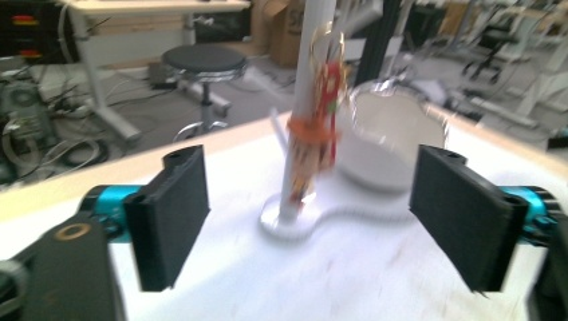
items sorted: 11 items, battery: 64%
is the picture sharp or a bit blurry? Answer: a bit blurry
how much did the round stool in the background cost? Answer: can't tell from the photo
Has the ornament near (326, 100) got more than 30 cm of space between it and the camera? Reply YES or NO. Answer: NO
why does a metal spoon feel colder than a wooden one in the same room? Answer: metal conducts heat away from your hand faster than wood does.
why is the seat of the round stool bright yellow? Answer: it isn't yellow, it's dark
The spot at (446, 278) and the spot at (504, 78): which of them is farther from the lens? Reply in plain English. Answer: The spot at (504, 78), I'd say.
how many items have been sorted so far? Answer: 11 items
